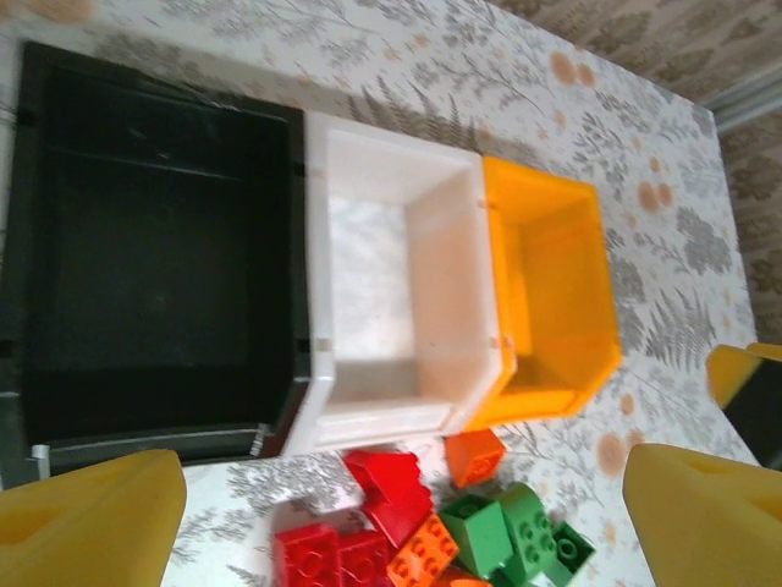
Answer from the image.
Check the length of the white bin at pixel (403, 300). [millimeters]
183 mm

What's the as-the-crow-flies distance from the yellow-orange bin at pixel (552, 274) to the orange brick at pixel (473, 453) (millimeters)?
164 mm

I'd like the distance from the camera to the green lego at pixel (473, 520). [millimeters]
311 mm

